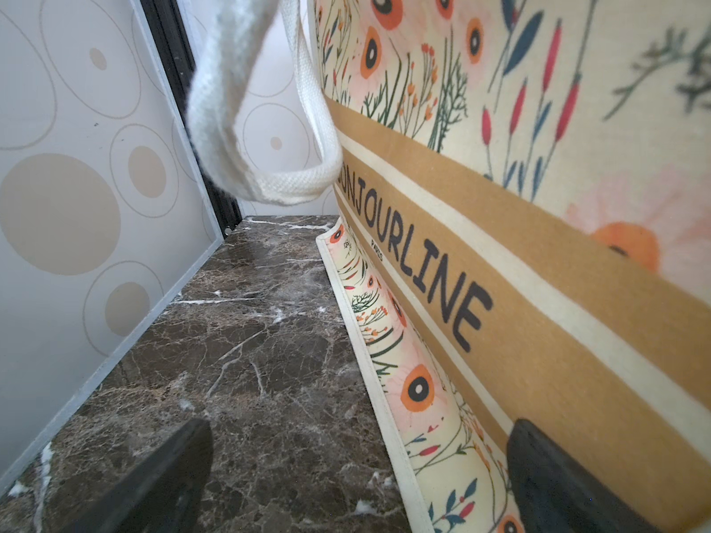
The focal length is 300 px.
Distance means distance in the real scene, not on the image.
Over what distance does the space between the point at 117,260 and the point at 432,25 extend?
1.244 ft

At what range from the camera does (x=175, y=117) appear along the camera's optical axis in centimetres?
42.2

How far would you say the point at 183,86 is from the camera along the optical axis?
1.323 ft

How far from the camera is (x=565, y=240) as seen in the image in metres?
0.075

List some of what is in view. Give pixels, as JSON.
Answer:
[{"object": "tan band", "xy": [537, 258]}, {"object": "white handle", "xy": [221, 105]}]

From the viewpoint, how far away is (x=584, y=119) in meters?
0.068

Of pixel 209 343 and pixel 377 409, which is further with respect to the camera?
pixel 209 343

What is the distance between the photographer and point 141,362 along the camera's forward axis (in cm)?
26.7

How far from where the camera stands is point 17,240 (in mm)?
250

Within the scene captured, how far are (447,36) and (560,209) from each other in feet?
0.253

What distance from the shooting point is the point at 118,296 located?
34.0cm

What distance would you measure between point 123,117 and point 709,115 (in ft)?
1.507

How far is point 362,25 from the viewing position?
174 millimetres

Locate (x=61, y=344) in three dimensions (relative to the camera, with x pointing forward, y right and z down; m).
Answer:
(0.282, -0.275, 0.068)

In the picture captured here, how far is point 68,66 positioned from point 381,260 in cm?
35.2

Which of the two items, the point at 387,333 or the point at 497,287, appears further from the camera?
the point at 387,333

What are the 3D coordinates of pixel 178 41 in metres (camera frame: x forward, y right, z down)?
(0.383, -0.224, -0.267)
